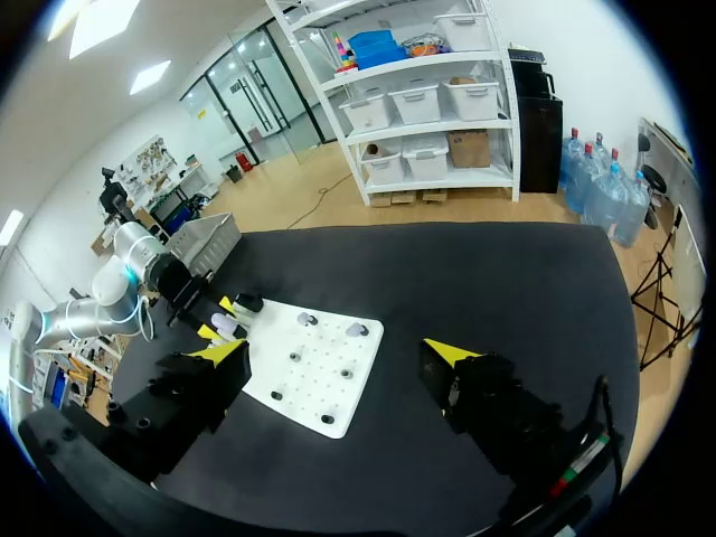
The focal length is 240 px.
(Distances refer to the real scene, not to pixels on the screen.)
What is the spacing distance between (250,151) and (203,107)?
1.523 m

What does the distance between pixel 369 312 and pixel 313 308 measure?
0.094m

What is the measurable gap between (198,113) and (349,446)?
5.508m

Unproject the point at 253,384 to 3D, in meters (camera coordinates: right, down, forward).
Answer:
(-0.133, 0.181, 0.296)

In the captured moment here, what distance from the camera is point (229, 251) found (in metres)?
0.593

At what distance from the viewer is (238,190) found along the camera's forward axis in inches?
140.71

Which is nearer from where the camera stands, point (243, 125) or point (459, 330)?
point (459, 330)

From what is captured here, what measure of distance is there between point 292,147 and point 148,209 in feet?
8.931

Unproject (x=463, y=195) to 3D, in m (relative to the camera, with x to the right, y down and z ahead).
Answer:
(0.879, -0.483, 1.531)

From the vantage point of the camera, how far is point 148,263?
31.4 centimetres

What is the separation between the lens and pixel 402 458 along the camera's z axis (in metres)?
0.177

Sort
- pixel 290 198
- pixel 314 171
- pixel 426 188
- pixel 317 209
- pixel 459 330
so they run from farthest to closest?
pixel 314 171, pixel 290 198, pixel 317 209, pixel 426 188, pixel 459 330

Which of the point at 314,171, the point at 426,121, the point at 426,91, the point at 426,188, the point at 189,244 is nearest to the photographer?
the point at 189,244

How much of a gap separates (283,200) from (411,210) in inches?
59.83

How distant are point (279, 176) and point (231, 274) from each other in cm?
303.7

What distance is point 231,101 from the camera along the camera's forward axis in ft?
10.684

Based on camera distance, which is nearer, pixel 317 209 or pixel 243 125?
pixel 317 209

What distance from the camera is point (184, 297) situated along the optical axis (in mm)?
345

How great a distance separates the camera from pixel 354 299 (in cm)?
34.6

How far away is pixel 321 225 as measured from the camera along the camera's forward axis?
1935 millimetres

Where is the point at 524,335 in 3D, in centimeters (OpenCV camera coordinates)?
(21.2, 8.7, 20.9)

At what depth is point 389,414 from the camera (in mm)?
218
